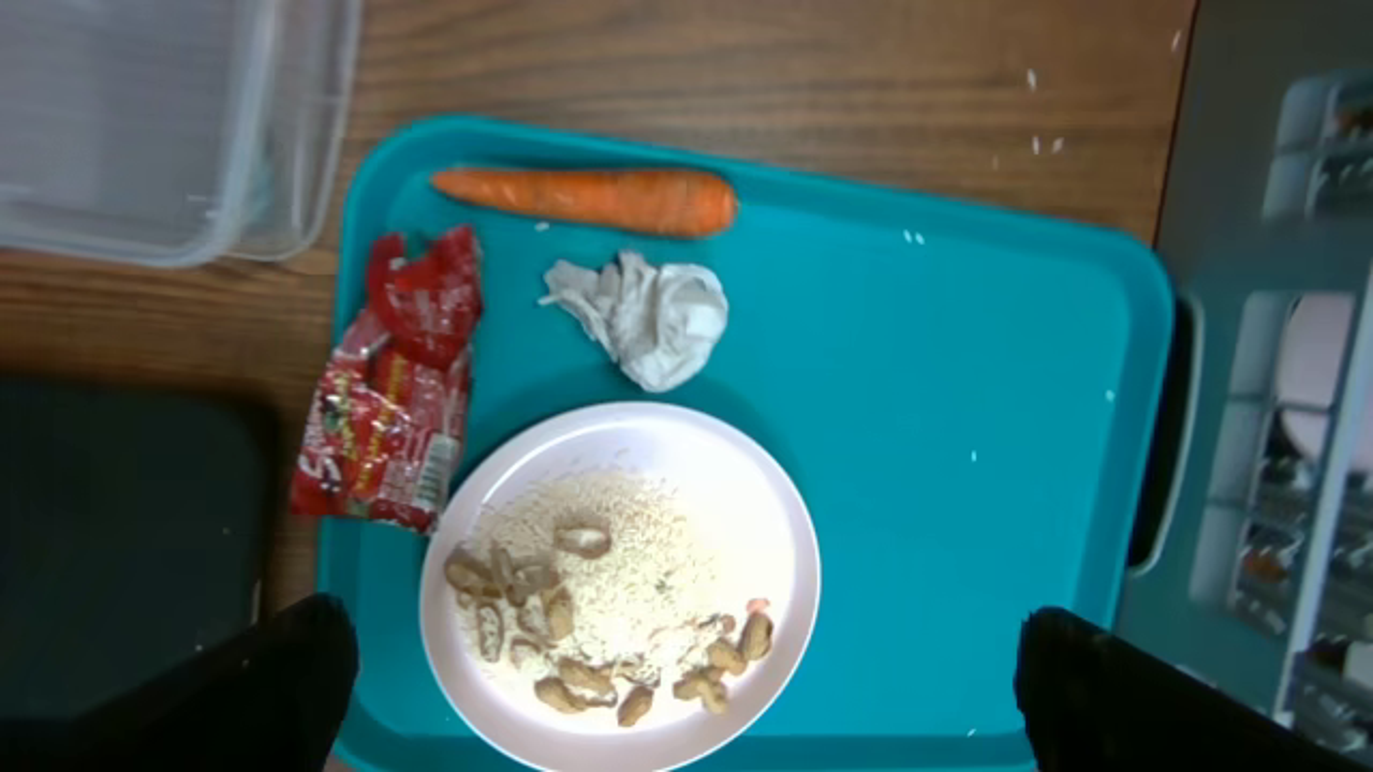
Please work out how wide the red wrapper at [389, 406] is. Give it in meters.
Answer: 0.056
Could you figure out which of the teal tray at [936, 367] and the red wrapper at [389, 406] is farther away?
Answer: teal tray
